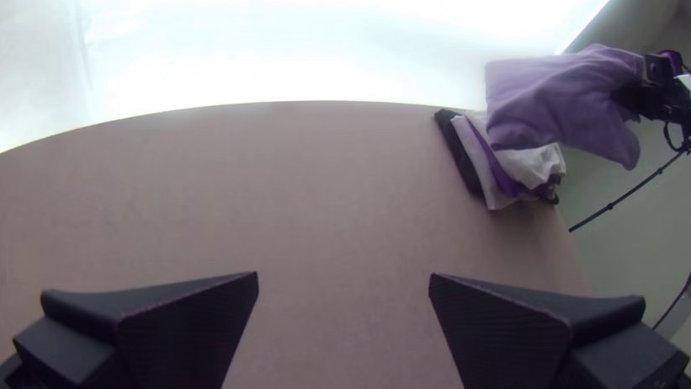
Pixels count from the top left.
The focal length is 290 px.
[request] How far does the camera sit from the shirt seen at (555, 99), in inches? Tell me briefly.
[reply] 11.8 in.
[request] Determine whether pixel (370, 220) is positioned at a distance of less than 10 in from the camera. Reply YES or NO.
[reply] NO.
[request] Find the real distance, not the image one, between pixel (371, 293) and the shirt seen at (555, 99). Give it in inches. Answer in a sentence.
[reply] My estimate is 13.7 in.
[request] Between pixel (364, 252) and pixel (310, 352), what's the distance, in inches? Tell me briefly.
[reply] approx 5.1 in
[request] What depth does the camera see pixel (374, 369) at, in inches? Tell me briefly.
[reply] Around 10.3 in.
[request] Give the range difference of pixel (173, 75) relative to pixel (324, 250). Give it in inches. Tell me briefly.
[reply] Something like 3.2 in.
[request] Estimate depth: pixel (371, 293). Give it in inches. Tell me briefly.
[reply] Somewhere near 12.0 in.
